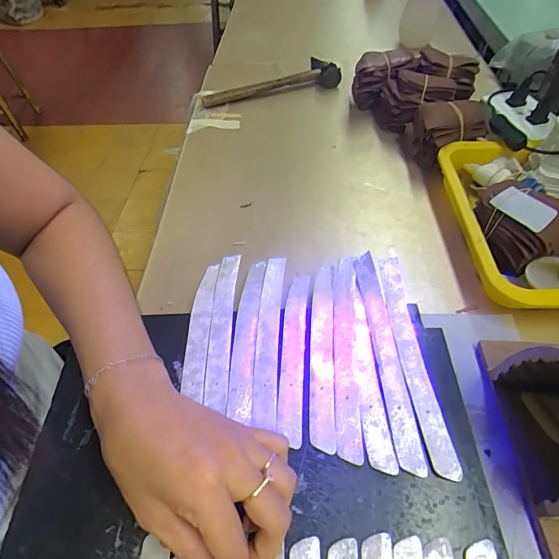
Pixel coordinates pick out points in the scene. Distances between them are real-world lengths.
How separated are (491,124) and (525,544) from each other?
1.560ft

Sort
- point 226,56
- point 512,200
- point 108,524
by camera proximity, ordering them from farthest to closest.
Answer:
1. point 226,56
2. point 512,200
3. point 108,524

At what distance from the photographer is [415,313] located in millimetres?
339

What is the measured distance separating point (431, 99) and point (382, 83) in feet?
0.28

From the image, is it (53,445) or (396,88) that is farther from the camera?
(396,88)

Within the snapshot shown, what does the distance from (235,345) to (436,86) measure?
47.9 centimetres

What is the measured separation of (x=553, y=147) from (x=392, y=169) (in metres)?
0.18

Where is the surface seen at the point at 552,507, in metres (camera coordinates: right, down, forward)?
(0.182, 0.152, 0.256)

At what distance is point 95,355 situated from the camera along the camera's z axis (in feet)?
0.82

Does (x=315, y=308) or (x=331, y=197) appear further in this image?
(x=331, y=197)

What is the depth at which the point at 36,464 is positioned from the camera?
10.55 inches

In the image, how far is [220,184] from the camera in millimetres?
542

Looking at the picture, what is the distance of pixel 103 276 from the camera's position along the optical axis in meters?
0.30

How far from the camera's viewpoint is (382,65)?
1.916 feet

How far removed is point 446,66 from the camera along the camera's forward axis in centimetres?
57.1

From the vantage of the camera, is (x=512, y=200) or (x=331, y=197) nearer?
(x=512, y=200)

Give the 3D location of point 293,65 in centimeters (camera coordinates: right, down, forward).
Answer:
(2.8, -41.7, 74.7)

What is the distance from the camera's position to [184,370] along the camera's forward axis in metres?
0.31

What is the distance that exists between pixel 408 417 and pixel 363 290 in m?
0.12

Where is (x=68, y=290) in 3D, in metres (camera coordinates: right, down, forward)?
(-0.158, 0.008, 0.287)

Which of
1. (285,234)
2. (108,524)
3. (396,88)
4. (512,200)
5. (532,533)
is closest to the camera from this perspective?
(108,524)

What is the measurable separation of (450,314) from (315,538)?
0.25 meters

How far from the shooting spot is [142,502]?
20.8cm
